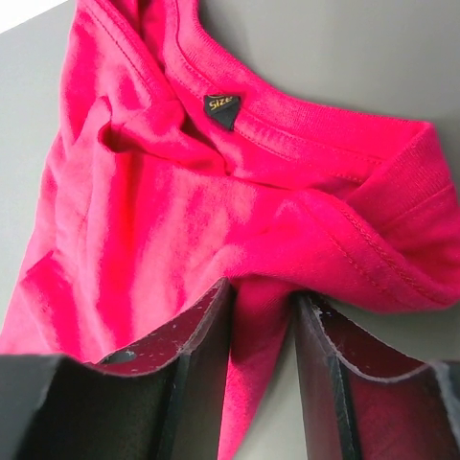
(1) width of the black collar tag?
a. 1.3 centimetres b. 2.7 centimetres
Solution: a
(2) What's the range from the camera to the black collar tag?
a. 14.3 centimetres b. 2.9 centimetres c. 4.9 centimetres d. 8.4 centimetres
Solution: a
